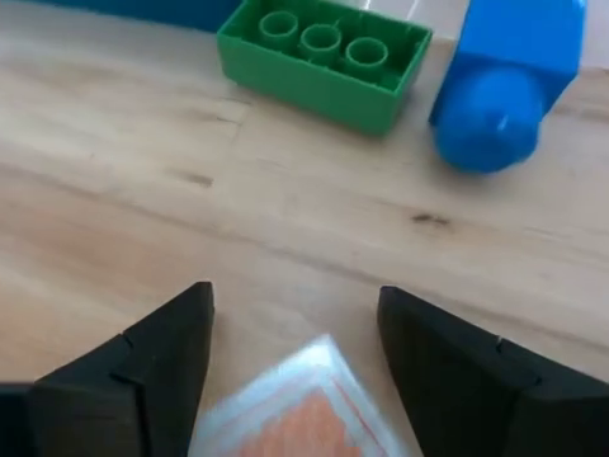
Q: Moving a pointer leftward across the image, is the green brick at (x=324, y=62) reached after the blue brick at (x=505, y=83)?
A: Yes
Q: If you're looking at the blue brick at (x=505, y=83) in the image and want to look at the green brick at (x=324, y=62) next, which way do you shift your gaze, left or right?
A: Left
